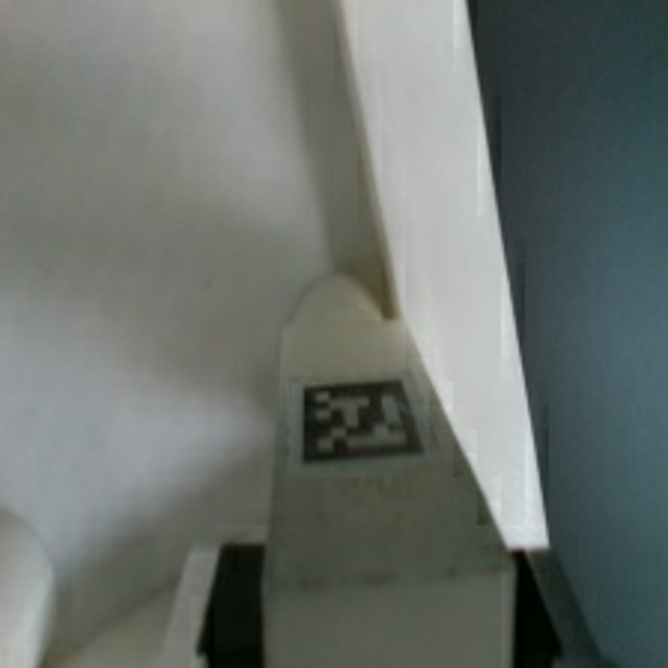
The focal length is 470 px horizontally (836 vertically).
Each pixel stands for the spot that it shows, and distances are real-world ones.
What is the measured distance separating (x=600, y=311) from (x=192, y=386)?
0.132 metres

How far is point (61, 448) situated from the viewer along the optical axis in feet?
0.481

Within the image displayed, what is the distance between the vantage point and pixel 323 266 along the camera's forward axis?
144 mm

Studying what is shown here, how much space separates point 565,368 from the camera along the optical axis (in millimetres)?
156

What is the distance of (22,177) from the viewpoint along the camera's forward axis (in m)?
0.134

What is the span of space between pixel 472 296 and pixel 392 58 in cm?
3.9

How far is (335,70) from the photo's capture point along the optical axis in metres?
0.135

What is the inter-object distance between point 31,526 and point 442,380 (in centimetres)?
13.0

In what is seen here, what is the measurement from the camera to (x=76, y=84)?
131 mm

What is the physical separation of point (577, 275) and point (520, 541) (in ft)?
0.176

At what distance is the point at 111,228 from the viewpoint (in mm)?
138

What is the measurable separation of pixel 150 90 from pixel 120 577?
8.8 cm

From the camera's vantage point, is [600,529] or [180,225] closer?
[180,225]

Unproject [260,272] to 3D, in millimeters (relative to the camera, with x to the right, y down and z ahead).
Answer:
(-24, -10, 143)

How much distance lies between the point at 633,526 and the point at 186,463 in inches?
6.07

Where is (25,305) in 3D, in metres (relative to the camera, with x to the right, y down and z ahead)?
(-0.093, -0.004, 0.140)

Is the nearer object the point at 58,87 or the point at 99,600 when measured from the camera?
the point at 58,87

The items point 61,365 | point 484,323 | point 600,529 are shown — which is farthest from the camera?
point 600,529

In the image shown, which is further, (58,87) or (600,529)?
(600,529)

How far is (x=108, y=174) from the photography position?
0.445 feet

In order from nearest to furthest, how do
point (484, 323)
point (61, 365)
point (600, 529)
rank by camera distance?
point (484, 323), point (61, 365), point (600, 529)

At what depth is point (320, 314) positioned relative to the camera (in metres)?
0.135

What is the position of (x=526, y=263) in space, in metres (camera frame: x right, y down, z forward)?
(0.060, -0.012, 0.150)
